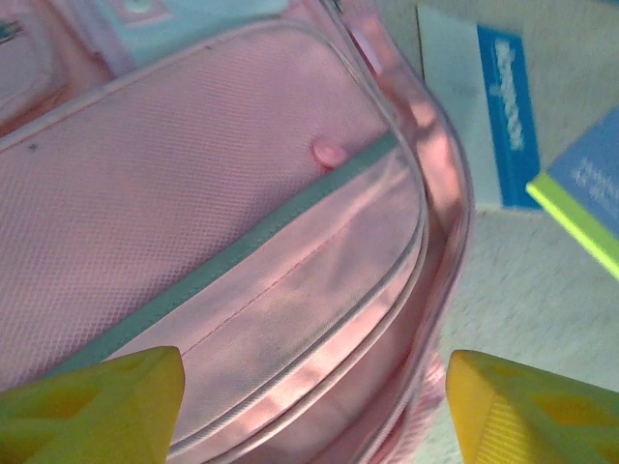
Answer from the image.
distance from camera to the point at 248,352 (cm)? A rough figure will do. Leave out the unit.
16
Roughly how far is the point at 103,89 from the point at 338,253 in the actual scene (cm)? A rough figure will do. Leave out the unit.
13
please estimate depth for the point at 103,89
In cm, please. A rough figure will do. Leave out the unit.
17
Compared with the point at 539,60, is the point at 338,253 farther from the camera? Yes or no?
No.
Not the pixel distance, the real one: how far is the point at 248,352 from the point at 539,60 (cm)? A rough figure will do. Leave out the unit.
46
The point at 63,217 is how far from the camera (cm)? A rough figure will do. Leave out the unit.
15
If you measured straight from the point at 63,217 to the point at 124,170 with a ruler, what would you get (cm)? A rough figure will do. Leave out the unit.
3
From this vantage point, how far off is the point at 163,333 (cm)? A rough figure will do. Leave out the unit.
16
